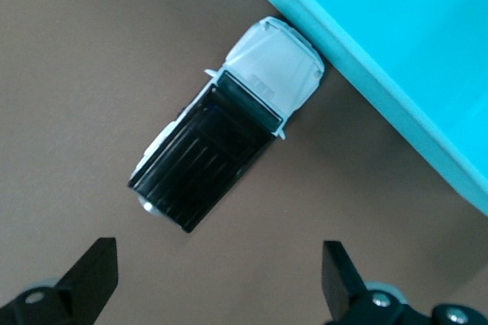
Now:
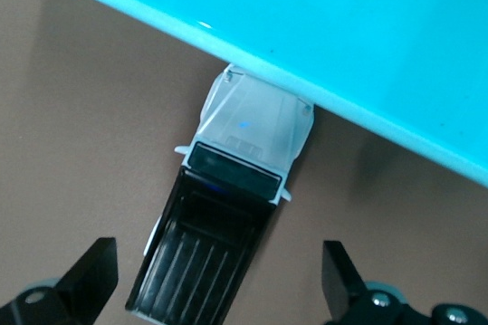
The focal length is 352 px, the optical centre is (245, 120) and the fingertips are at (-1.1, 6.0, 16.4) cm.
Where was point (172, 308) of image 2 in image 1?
[167, 195]
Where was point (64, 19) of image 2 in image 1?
out of view
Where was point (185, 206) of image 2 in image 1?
[205, 116]
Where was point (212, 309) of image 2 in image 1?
[199, 203]
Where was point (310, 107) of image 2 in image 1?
[321, 72]
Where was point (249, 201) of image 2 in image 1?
[256, 127]
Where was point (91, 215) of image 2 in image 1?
[100, 109]
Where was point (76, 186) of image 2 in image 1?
[95, 80]
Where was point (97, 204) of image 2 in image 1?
[108, 101]
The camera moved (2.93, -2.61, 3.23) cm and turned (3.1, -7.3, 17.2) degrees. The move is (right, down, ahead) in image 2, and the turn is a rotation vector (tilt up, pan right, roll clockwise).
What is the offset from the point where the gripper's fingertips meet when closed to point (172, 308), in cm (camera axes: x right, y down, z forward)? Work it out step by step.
Same point in image 1: (167, 195)
Lens distortion: small
Without the rotation = (167, 195) rotated by (-3.1, 7.3, -17.2) degrees = (240, 227)
Disparity in y = 227 - 308 = -81 px
Pixels from centre = 227 - 120 = 107 px
Depth = (focal length * move down - pixels from centre * move ahead) / disparity = (352 * (-2.61) - 107 * 3.23) / (-81) = (-918.72 - 345.61) / (-81) = -1264.33 / (-81) = 15.6 cm
Right of the camera = (x - centre x) * depth / focal length = (172 - 245) * 15.6 / 352 = -3.2 cm
Down from the camera = (y - centre y) * depth / focal length = (308 - 120) * 15.6 / 352 = 8.3 cm
From the fingertips = (right, down, depth) - fingertips = (-3.2, 8.3, 15.6) - (-1.1, 6.0, 16.4) = (-2.1, 2.3, -0.8) cm
Would the fingertips close on that exact spot? no
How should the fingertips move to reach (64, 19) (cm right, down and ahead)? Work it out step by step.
Same point in image 1: out of view, so can't triangulate
Estimated depth: about 18.9 cm
Right of the camera = (x - centre x) * depth / focal length = (64 - 245) * 18.9 / 352 = -9.7 cm
Down from the camera = (y - centre y) * depth / focal length = (19 - 120) * 18.9 / 352 = -5.4 cm
From the fingertips = (right, down, depth) - fingertips = (-9.7, -5.4, 18.9) - (-1.1, 6.0, 16.4) = (-8.6, -11.4, 2.5) cm
Would the fingertips close on that exact spot? no
